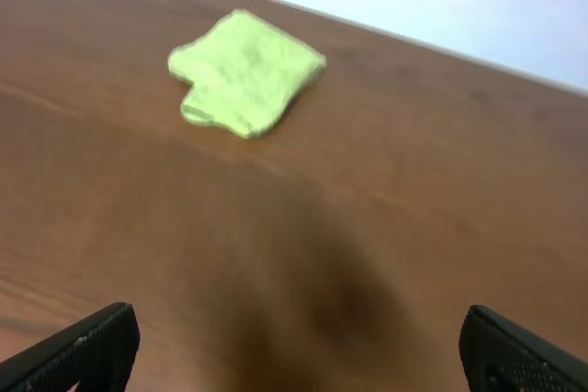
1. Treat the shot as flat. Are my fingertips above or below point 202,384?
Above.
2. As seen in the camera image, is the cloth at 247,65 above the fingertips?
Yes.
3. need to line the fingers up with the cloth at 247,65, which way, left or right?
Left.
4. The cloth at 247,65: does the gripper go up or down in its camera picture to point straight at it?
Up.
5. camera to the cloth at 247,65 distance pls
15.3 inches.
